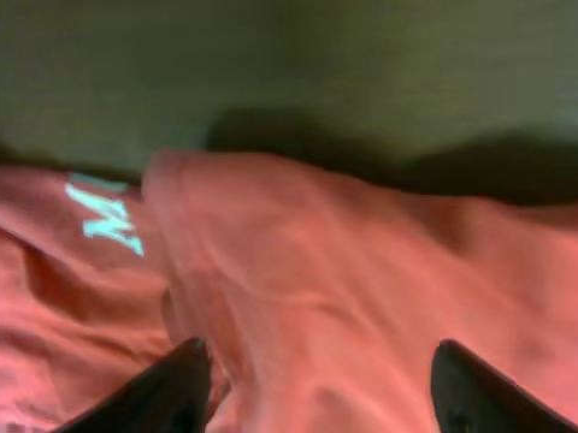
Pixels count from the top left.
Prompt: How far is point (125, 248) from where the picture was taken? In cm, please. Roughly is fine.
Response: 22 cm.

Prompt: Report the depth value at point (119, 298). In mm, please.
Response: 226 mm.

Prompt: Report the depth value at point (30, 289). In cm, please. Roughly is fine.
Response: 24 cm.

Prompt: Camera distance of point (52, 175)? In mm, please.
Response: 228 mm.

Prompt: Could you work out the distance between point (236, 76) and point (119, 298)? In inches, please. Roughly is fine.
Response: 6 in.

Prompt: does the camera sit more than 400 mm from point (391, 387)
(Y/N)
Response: N.

